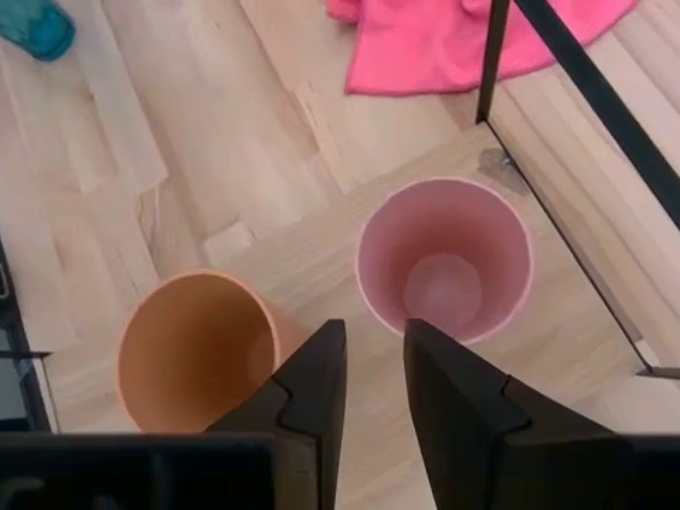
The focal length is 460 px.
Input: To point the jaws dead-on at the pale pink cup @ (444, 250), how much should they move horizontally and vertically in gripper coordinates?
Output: To line the gripper up with the pale pink cup @ (444, 250) in its own frame, it should move 0.060 m to the right and 0.047 m down.
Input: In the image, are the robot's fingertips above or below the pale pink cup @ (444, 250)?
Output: The robot's fingertips appear below the pale pink cup @ (444, 250) in the image.
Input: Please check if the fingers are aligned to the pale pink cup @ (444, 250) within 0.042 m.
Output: nope
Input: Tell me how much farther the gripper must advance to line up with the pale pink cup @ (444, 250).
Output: Along the tool axis, the pale pink cup @ (444, 250) sits beyond the tool tip by 0.198 m.
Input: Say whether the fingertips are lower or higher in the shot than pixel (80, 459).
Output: In the shot, the fingertips appear higher than pixel (80, 459).
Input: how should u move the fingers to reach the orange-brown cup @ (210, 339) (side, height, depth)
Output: Using the gripper's own axes, the move from the fingertips to the orange-brown cup @ (210, 339) is 0.090 m to the left, 0.089 m down and 0.152 m forward.
